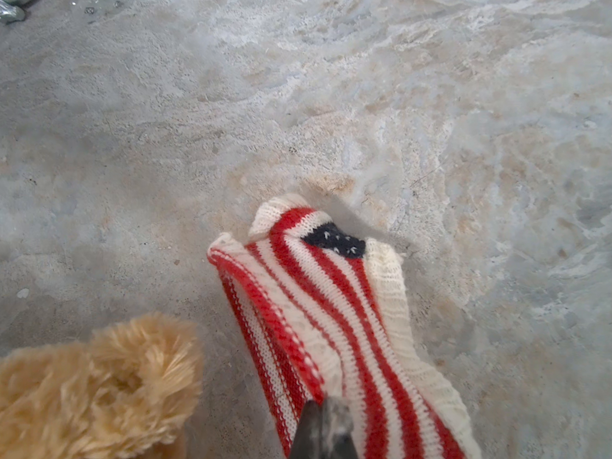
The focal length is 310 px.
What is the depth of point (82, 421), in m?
0.098
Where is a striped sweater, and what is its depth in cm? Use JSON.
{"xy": [314, 287], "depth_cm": 15.4}
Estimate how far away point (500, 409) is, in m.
0.166
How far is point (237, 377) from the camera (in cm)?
18.8
